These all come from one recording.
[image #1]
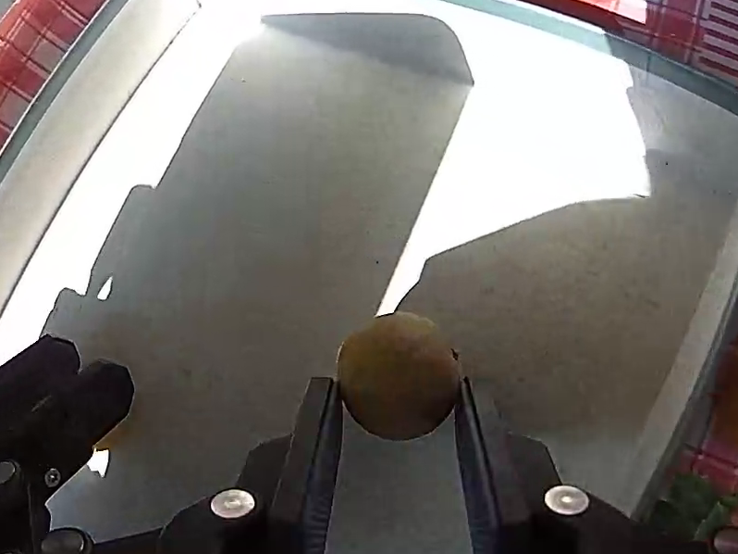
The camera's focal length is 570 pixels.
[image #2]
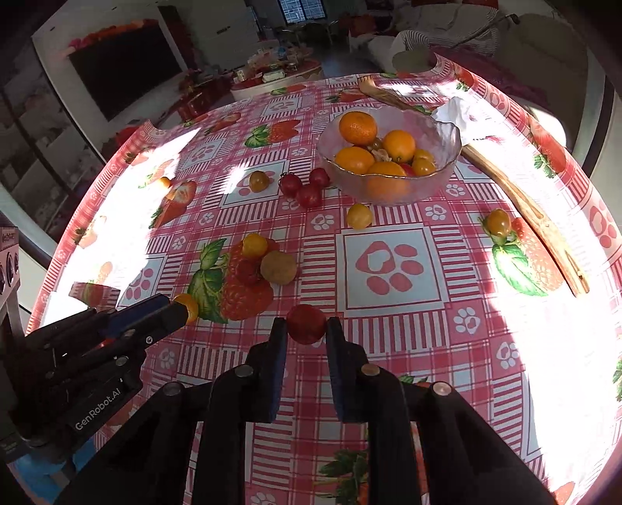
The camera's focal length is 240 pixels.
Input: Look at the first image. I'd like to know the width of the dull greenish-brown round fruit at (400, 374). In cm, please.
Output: 2.5 cm
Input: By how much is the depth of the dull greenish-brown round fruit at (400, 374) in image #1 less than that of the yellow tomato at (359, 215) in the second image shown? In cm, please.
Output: 6.0 cm
